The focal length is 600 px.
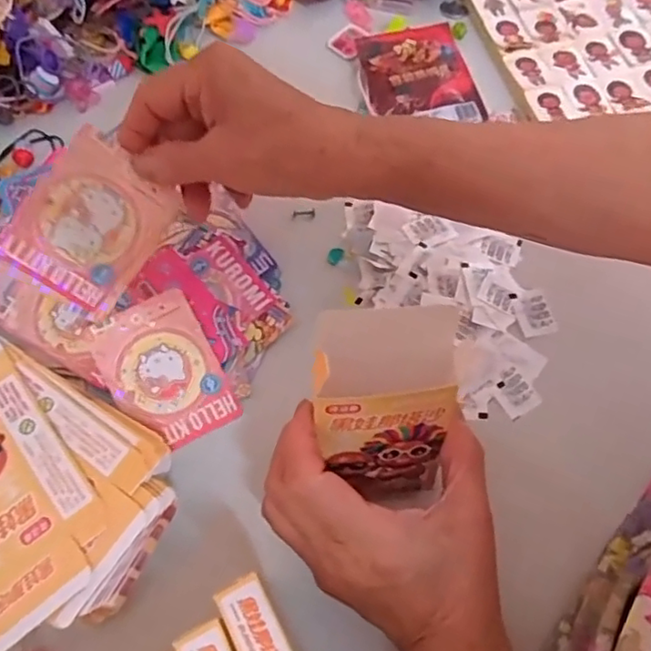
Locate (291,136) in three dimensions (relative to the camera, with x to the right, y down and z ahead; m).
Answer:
(-0.016, -0.089, 0.284)

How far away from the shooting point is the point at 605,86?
45.2 cm

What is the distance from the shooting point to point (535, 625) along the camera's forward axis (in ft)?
1.116

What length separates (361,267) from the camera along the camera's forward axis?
1.293 ft

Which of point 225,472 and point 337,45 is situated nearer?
point 225,472

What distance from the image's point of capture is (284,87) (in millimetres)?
298

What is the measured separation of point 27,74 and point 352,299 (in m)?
0.287

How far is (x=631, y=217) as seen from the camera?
28.3 centimetres

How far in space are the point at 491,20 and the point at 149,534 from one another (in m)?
0.450

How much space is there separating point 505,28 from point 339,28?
132 millimetres

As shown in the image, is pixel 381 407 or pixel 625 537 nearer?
pixel 381 407

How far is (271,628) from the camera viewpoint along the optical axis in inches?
9.86

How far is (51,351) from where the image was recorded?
36.6 cm

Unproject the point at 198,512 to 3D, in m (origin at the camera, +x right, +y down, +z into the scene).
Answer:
(-0.071, 0.105, 0.333)

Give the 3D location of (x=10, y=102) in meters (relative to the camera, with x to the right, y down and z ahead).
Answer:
(-0.228, -0.161, 0.443)

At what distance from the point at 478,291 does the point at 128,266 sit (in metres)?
0.215

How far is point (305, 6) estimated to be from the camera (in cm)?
50.1

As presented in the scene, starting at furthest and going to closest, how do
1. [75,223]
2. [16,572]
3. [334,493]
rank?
[75,223]
[16,572]
[334,493]

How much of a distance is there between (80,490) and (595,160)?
0.957 feet

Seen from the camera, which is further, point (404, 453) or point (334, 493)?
point (404, 453)

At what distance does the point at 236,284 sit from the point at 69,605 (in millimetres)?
201

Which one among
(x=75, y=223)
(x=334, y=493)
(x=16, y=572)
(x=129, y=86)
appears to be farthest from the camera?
(x=129, y=86)

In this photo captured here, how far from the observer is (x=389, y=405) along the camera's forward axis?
10.45 inches
